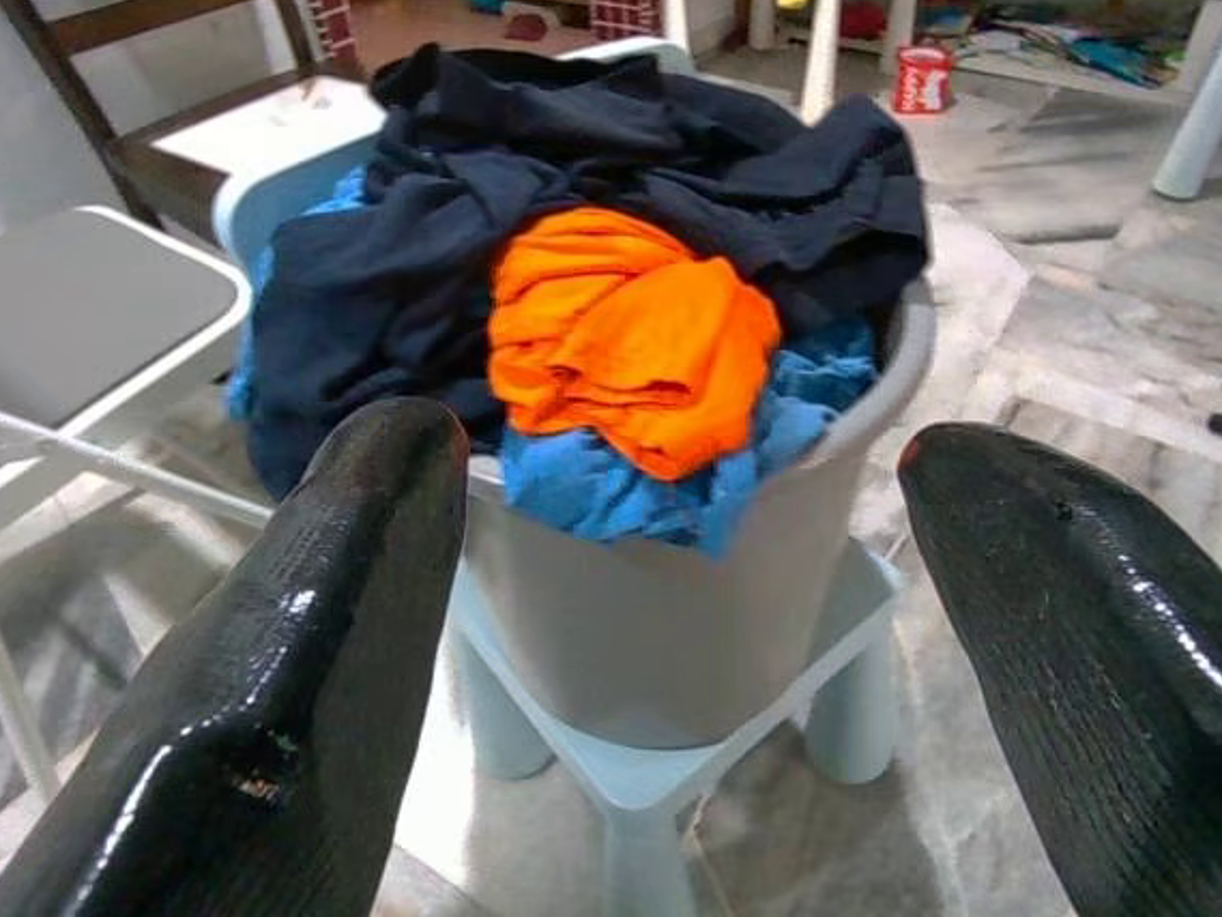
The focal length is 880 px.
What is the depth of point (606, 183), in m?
0.502
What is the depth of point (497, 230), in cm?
42.5
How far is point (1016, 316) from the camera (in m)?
1.470
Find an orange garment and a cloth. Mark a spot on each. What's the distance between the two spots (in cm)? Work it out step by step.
Orange garment: at (638, 342), depth ~ 38.8 cm
Cloth: at (563, 477), depth ~ 36.7 cm
Gap across the image ~ 6.6 cm
Depth gap = 38.8 - 36.7 = 2.1 cm
Straight-line distance = sqrt(gap across the image**2 + depth gap**2) = sqrt(6.6**2 + 2.1**2) = 6.9 cm
